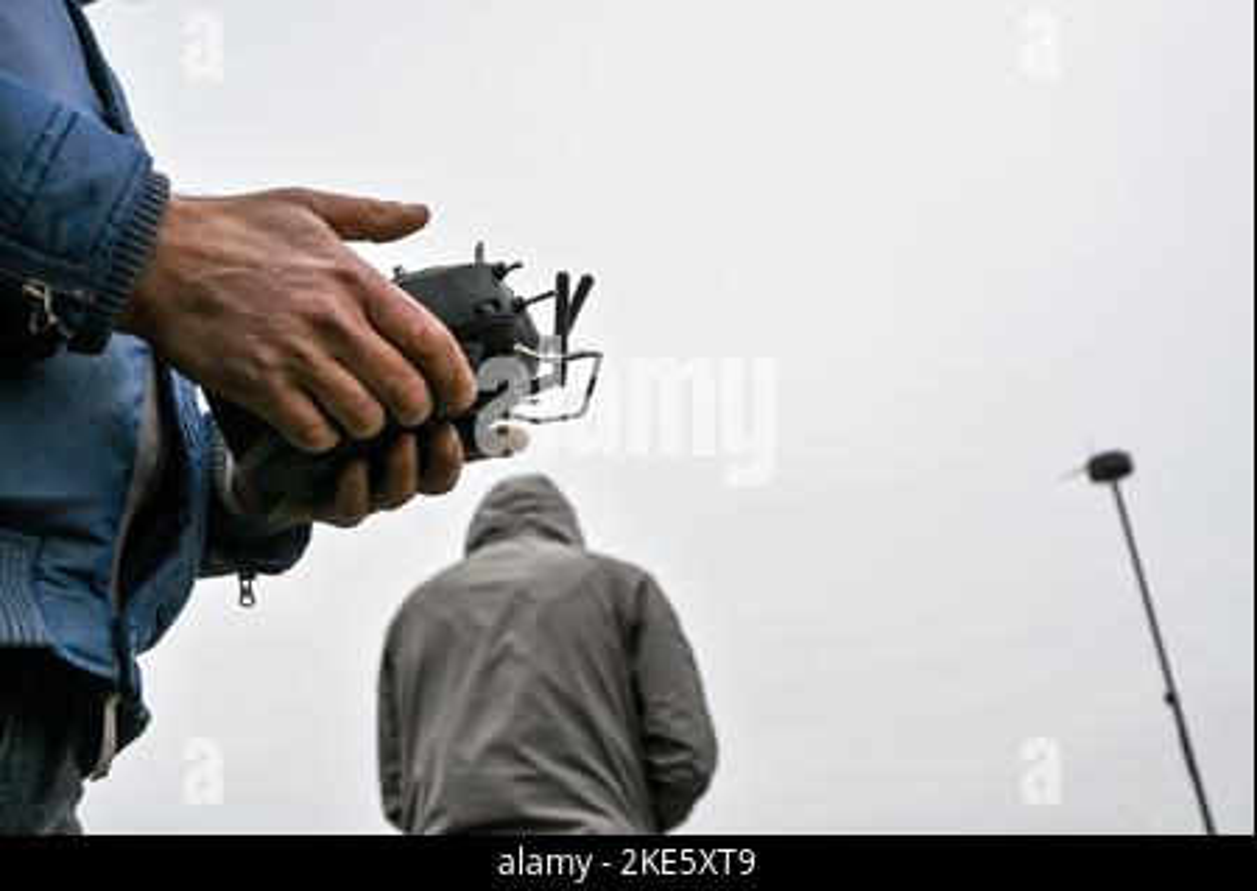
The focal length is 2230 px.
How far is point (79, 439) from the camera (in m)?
1.402
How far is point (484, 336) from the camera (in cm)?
144.9
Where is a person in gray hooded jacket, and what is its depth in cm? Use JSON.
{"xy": [540, 688], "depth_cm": 336.6}
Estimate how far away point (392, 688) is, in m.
3.670
